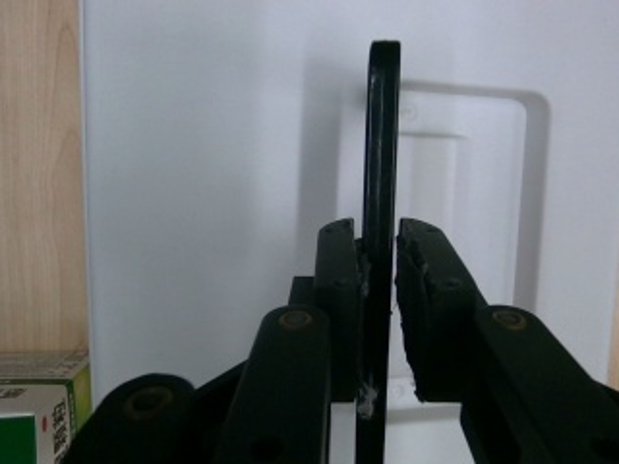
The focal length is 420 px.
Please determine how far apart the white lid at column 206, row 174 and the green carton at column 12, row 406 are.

15.2 cm

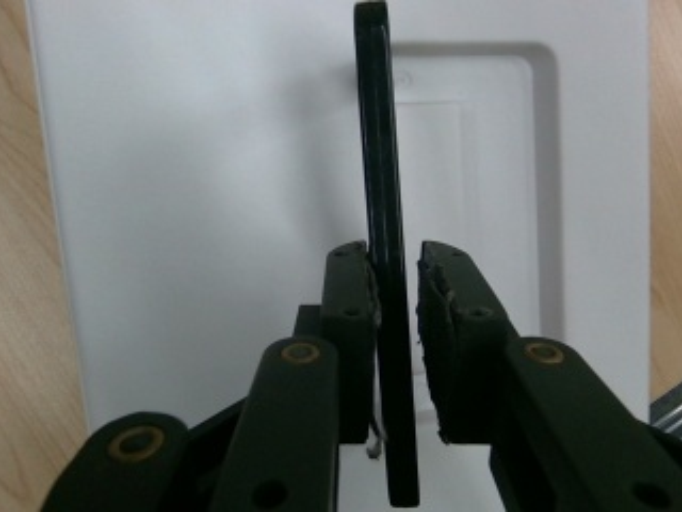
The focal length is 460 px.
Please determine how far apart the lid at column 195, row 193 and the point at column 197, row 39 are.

3.9 cm

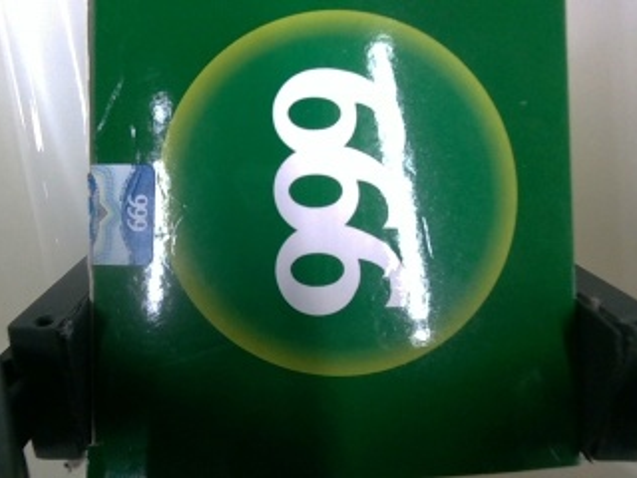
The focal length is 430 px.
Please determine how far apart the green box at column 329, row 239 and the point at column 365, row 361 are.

1.8 cm

